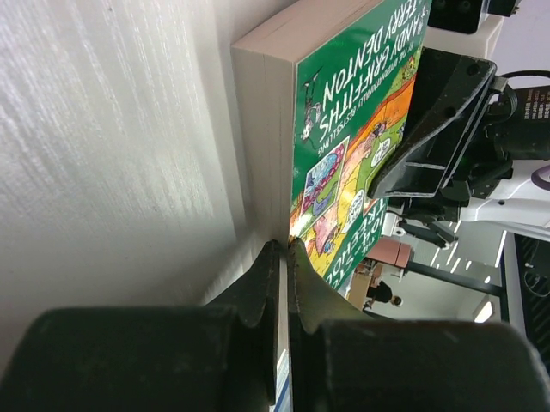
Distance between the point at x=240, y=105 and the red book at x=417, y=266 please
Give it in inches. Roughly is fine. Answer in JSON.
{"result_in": null}
distance camera the green book at x=344, y=129
Give it in inches. Roughly is fine. Answer in JSON.
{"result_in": 6}
Could you work out the distance between the point at x=123, y=145 and the point at x=530, y=203? Give it in inches. Roughly is fine. Answer in JSON.
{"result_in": 19}
How far away from the viewer does the point at x=149, y=112 sit? Give it in inches. Roughly is fine. Answer in JSON.
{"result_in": 3}
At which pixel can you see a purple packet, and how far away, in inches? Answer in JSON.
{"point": null, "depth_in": null}
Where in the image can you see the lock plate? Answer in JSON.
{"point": null}
